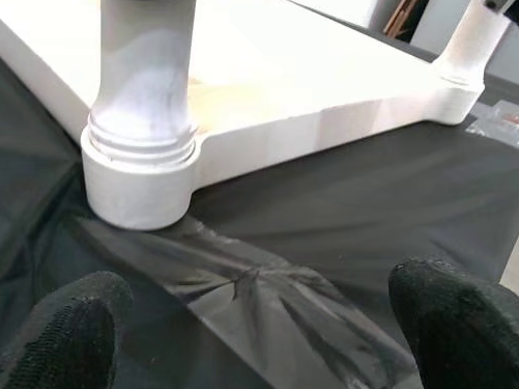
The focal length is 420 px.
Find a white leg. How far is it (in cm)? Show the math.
Position in the image: (138, 138)
Edges: (90, 112), (187, 110)
Apparent size = sqrt((187 - 90)^2 + (112 - 110)^2) = 97 px
Physical size: about 4.6 cm
Distance from the camera = focal length * physical size / apparent size = 420 * 4.6 / 97 = 19.9 cm
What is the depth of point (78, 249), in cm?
20.5
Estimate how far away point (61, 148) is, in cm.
25.9
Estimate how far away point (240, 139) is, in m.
0.254
